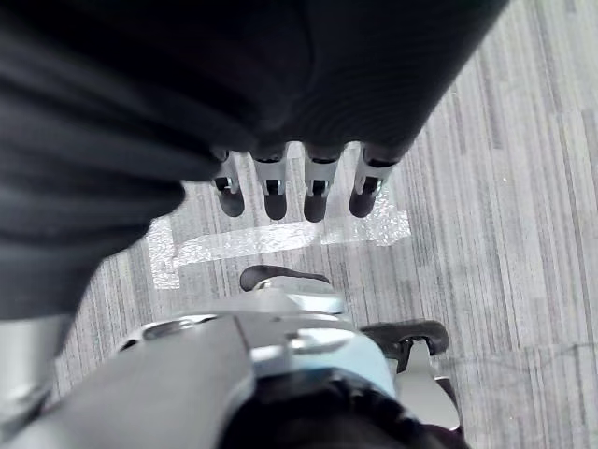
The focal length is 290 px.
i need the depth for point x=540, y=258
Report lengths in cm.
Seen from the camera, point x=540, y=258 lies at a depth of 53.6 cm.
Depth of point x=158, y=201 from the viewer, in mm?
From where the picture was taken, point x=158, y=201 is about 74 mm away.
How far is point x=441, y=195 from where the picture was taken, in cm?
Point x=441, y=195 has a depth from the camera of 54.4 cm.
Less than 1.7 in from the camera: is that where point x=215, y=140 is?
no
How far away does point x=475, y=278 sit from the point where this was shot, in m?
The camera is separated from point x=475, y=278 by 0.552 m.
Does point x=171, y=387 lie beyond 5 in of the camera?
no
